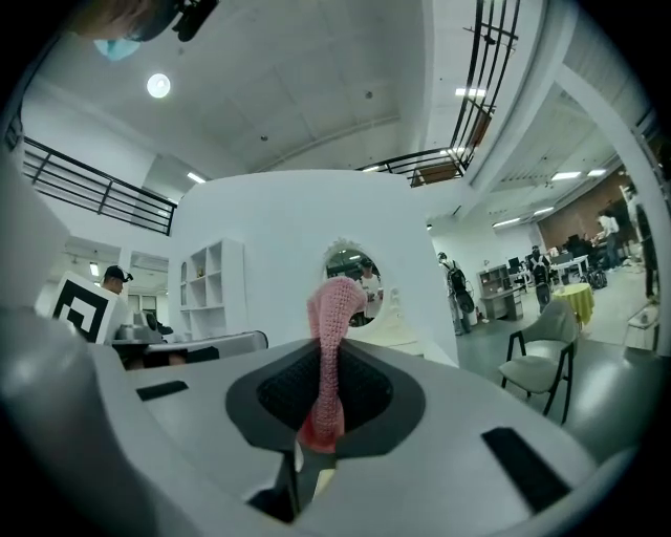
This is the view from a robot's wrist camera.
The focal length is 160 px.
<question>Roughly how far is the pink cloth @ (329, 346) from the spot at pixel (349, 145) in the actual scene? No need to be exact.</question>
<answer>5666 millimetres.</answer>
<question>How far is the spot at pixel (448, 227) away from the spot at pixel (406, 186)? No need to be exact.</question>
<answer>3136 millimetres.</answer>
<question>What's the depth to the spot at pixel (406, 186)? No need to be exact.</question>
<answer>1151 millimetres.</answer>
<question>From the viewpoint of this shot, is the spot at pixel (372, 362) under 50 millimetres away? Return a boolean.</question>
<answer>False</answer>
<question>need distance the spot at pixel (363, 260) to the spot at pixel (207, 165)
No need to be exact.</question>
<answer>5119 millimetres.</answer>
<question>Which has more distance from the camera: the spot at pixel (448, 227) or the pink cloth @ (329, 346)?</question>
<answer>The spot at pixel (448, 227).</answer>
